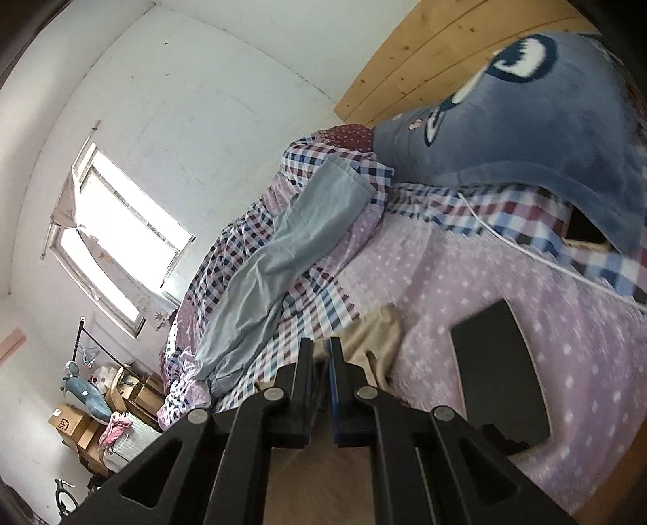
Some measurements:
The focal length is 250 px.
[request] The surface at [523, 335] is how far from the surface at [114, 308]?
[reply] roughly 215.7cm
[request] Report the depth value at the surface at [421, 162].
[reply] roughly 58.0cm
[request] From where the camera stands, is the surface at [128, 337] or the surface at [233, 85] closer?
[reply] the surface at [233, 85]
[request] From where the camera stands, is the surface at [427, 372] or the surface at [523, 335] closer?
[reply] the surface at [523, 335]
